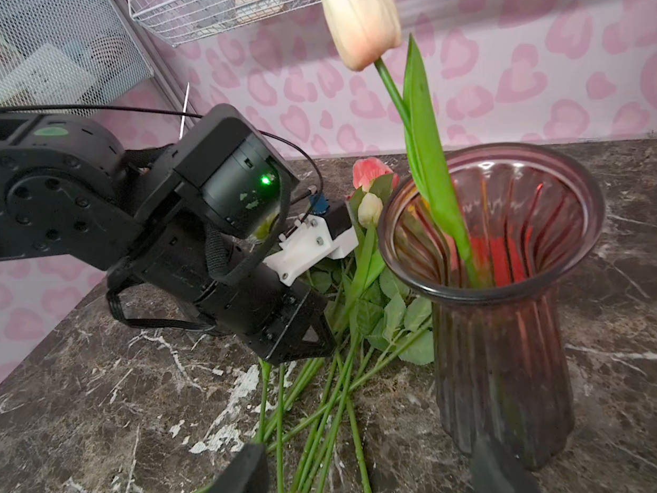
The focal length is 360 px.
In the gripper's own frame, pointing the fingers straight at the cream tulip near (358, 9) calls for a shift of 4 millimeters left and 110 millimeters up.
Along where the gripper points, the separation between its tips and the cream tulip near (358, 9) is 121 millimeters.
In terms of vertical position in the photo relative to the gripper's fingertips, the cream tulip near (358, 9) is further up.
